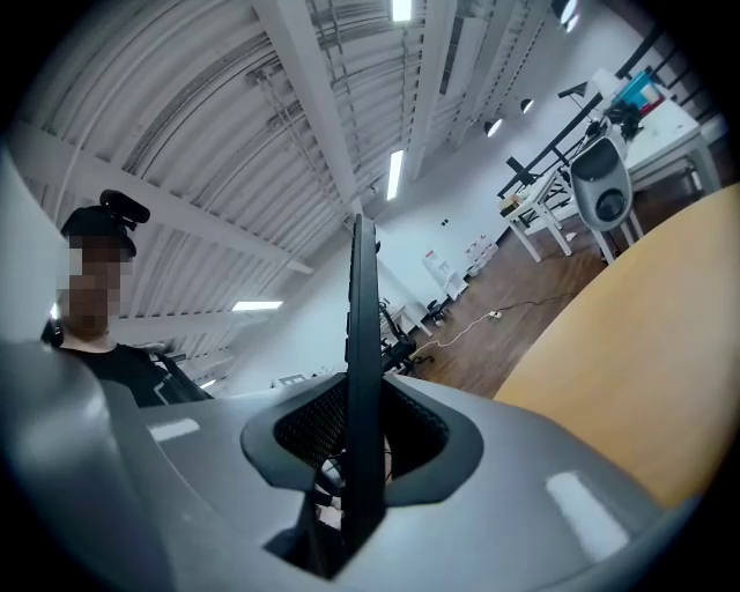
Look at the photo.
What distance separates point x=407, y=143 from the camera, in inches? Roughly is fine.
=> 119in
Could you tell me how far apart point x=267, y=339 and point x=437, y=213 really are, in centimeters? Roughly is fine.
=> 550cm
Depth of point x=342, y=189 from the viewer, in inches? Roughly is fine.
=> 107in
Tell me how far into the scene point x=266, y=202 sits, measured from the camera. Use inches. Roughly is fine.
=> 79in
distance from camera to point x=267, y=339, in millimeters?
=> 4216mm
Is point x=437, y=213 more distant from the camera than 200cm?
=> yes
